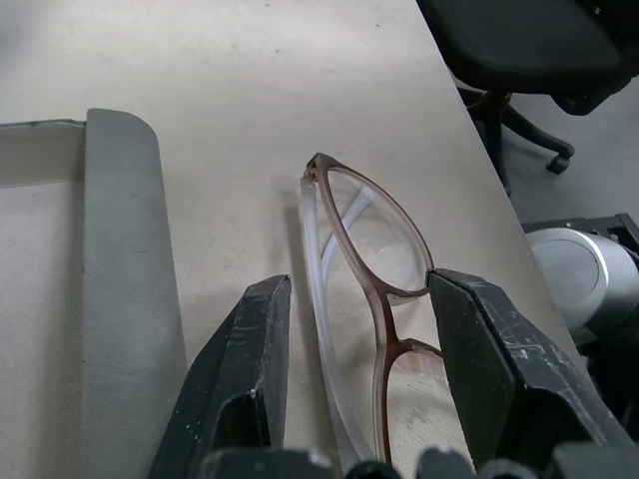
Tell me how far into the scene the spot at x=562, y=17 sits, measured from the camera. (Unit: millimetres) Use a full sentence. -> From where the picture was taken, the spot at x=562, y=17 is about 878 millimetres away.
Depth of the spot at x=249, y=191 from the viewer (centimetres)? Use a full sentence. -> The z-distance from the camera to the spot at x=249, y=191 is 14.6 centimetres.
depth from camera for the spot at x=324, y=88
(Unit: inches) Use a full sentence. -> Relative to the camera, the spot at x=324, y=88 sits at a depth of 7.3 inches.
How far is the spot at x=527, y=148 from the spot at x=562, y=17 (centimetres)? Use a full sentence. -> The 3D distance between the spot at x=527, y=148 and the spot at x=562, y=17 comes to 38.5 centimetres.
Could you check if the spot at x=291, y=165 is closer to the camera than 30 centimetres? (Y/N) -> Y
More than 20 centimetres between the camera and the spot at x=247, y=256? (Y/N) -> N
